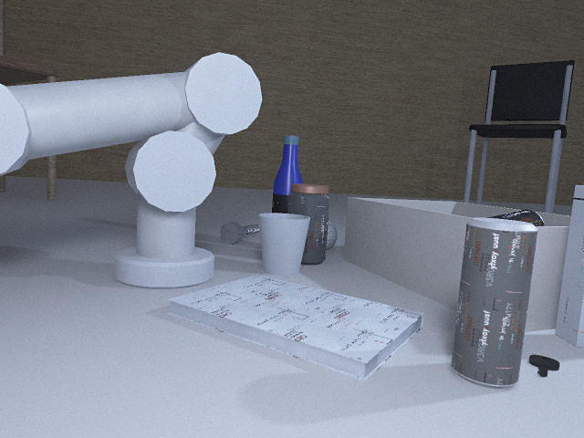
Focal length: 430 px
Let me check the distance from the cup near column 283, row 242 to the can near column 494, row 301. Answer in cm.
36.4 cm
Ranking the key near column 544, row 364 and the surface at column 492, row 309 by distance from the camera, which comes out farther?
the key near column 544, row 364
How far is the surface at column 492, row 309 away from the key near column 544, row 364 (cm)?
11.0 cm
how about the can near column 494, row 301, is it farther than 50 cm from the camera
nope
